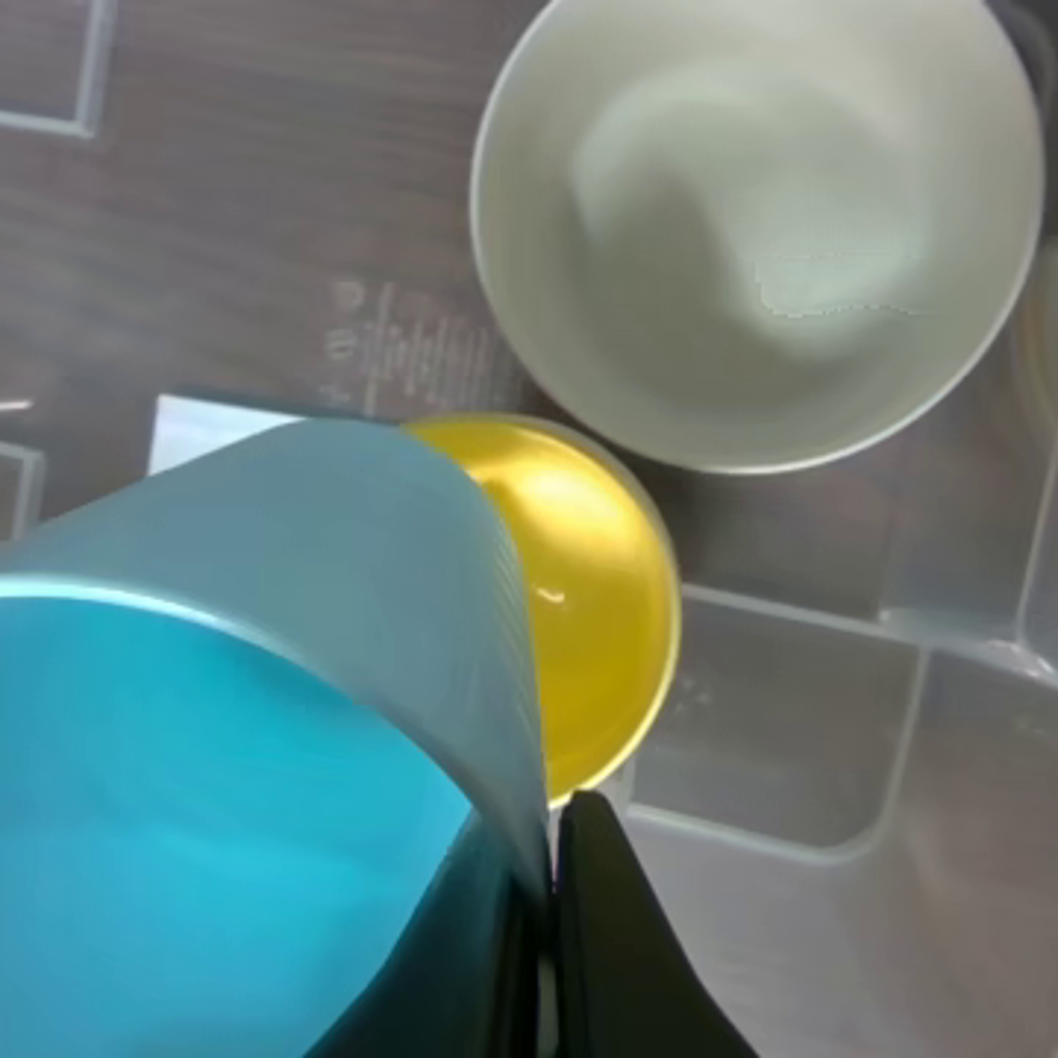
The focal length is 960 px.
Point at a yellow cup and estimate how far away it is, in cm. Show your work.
Location: (562, 489)
Endpoints: (513, 419), (637, 743)
Size in pixels = √((637 - 513)² + (743 - 419)²) = 347 px
Actual size ≈ 7.0 cm
Depth = focal length × actual size / size in pixels = 960 × 7.0 / 347 = 19.4 cm
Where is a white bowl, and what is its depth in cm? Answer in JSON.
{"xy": [759, 186], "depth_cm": 25.3}
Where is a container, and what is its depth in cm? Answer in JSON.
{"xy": [956, 803], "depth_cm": 26.8}
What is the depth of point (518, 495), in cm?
20.7
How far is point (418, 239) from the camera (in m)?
0.282
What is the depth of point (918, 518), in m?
0.265
